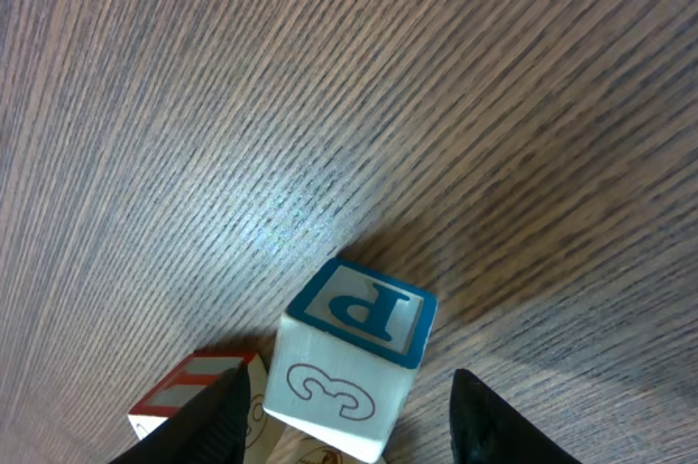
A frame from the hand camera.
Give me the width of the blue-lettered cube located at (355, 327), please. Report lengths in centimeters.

~2.8 cm

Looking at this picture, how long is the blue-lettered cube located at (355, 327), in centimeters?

~4.0 cm

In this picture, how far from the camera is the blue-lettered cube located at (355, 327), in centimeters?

~8.7 cm

